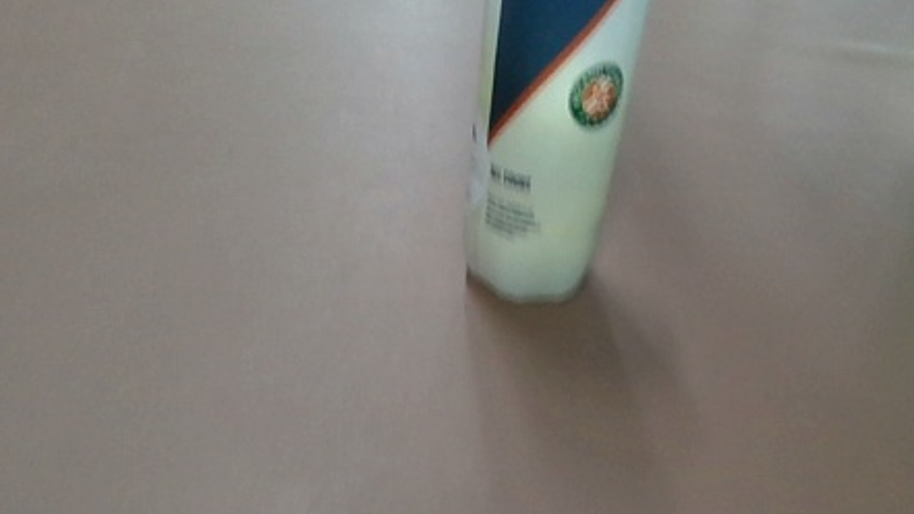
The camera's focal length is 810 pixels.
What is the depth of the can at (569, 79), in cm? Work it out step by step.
True span ≈ 6.5 cm
Edge pixels: (483, 71), (628, 85)
Apparent span = √((628 − 483)² + (85 − 71)²) = 146 px
Distance from the camera = focal length × true span ÷ apparent span = 810 × 6.5 ÷ 146 = 36.1 cm
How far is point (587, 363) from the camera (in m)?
0.400
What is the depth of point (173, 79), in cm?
57.9
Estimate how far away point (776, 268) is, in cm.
49.3
